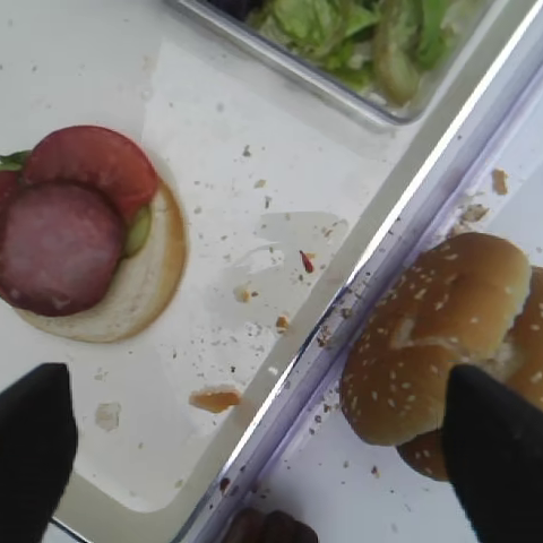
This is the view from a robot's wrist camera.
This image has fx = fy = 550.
The forward offset of the meat patty seen at (53, 243) from the gripper's fingertips along the tool axis is 11.7 cm.
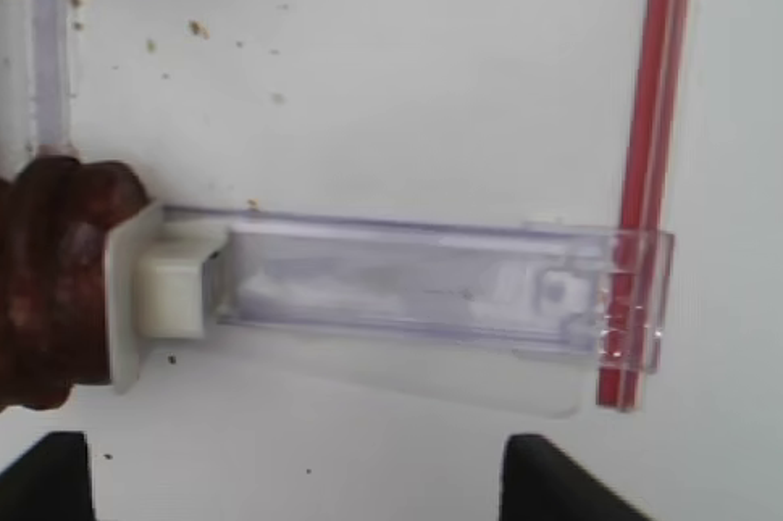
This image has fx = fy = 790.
The forward offset of the meat patties seen at (12, 289) from the gripper's fingertips along the tool axis is 6.3 cm.
